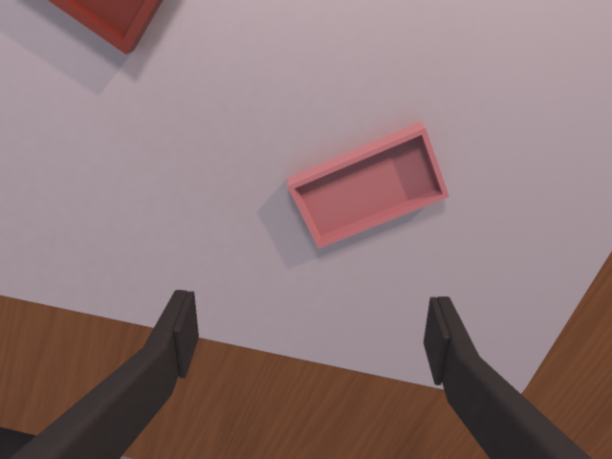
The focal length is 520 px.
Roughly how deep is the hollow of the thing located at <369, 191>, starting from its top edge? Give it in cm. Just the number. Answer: 0.8
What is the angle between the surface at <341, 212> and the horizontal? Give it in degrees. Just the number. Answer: 0
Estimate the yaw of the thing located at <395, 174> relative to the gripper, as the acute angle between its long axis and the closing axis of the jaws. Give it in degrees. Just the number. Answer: 25
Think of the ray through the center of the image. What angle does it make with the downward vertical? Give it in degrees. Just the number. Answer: 27
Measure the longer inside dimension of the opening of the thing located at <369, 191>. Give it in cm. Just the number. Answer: 6.3
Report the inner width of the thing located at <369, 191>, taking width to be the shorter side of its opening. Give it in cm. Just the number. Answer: 3.2
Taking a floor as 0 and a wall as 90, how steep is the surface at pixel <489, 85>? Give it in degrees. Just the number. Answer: 0
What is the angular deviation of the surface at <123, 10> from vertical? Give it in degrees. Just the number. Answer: 90
